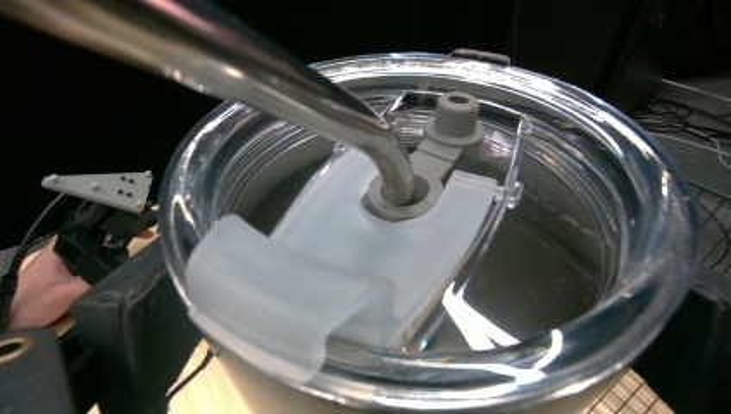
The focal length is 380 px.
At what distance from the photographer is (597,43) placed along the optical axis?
129.2 cm

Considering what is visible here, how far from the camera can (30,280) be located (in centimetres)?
33.9

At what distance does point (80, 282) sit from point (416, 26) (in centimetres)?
149.9

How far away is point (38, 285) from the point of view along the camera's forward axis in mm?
338

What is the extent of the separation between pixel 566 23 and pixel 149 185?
1.46 m

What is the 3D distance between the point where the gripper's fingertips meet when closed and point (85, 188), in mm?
313

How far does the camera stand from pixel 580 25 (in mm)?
1287

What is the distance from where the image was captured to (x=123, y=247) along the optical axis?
14.15 inches

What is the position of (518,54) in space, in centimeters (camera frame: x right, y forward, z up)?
(60.1, 146.3, 59.7)

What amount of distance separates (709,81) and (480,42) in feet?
3.61

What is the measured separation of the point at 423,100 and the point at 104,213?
0.32 metres

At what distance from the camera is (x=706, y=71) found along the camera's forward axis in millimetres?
1659

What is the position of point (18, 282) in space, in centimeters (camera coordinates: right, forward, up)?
(-31.5, 33.9, -6.9)

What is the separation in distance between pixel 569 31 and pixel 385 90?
4.893 ft

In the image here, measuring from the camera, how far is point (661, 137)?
63.67 inches

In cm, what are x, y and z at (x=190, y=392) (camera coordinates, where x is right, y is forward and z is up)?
(-15.0, 32.1, -16.0)

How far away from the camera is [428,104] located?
14.2cm

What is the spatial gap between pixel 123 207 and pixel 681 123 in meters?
2.16

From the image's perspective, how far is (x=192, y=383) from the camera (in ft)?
1.07
